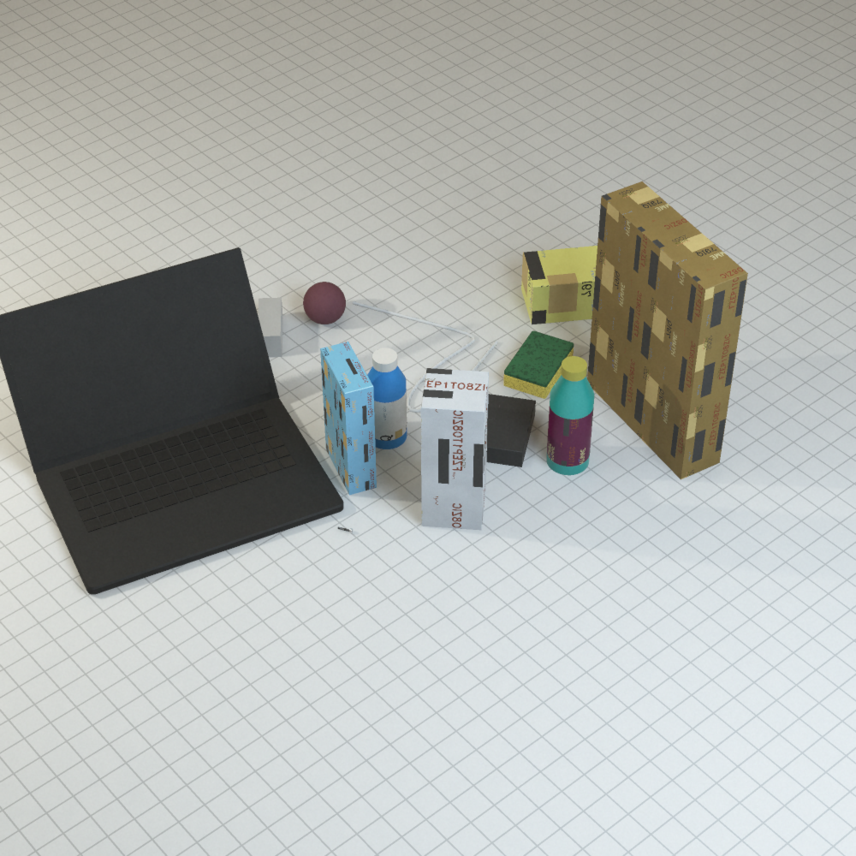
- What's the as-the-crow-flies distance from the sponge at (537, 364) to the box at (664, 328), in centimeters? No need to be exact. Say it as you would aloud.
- twenty-five centimetres
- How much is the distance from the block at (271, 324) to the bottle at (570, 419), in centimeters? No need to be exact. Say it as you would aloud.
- forty-five centimetres
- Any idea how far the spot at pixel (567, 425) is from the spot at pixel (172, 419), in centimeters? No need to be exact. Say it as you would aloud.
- forty-nine centimetres
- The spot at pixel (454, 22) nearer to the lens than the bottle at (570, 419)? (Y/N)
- N
